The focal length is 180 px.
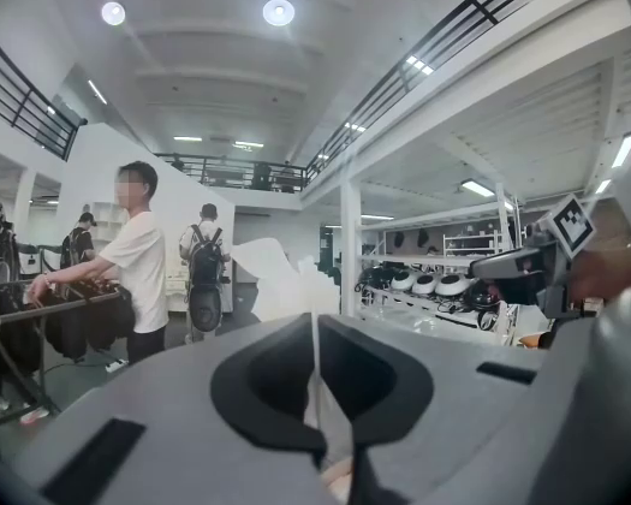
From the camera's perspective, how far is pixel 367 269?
2722 mm

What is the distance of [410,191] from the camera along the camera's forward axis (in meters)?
3.840

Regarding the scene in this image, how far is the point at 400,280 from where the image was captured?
6.636 feet

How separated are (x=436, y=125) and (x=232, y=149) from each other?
8006mm

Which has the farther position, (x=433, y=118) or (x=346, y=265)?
(x=346, y=265)

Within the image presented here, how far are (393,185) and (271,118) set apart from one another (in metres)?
5.005

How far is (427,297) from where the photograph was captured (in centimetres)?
170.6

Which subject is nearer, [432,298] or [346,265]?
[432,298]

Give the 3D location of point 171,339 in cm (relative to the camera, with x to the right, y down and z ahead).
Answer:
(-190.1, 122.3, 197.0)

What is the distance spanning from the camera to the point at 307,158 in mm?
6798

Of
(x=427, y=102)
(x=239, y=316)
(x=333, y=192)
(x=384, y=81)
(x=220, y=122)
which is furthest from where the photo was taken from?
(x=220, y=122)

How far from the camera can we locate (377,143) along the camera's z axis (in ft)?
6.507

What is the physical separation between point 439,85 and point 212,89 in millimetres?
6031

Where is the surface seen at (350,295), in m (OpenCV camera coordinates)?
(0.531, 0.661, 2.754)

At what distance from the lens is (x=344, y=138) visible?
3475 millimetres

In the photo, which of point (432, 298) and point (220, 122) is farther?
point (220, 122)

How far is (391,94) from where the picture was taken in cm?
206.5

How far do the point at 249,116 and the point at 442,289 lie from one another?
23.470 feet

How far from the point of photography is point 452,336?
5.318 feet

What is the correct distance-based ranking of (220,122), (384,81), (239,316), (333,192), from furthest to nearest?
(220,122), (333,192), (239,316), (384,81)

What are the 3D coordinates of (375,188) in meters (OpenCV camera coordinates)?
(1.282, -1.345, 3.562)

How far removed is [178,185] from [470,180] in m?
4.889

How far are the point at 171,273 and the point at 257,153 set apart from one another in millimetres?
6832
